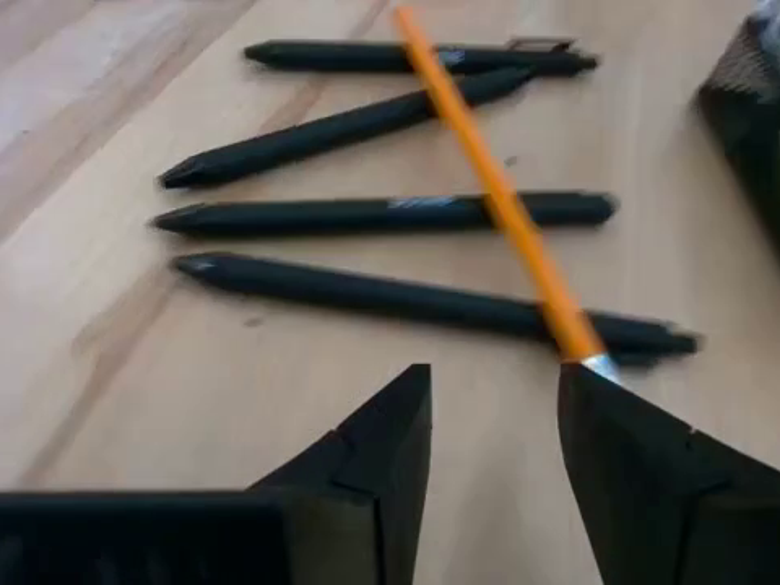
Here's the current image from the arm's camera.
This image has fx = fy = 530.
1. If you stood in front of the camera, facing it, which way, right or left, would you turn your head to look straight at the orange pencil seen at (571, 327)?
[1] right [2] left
2
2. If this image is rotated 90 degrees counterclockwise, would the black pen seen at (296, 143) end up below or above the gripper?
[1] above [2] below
2
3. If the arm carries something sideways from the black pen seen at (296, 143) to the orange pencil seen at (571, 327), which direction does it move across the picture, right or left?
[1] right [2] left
1
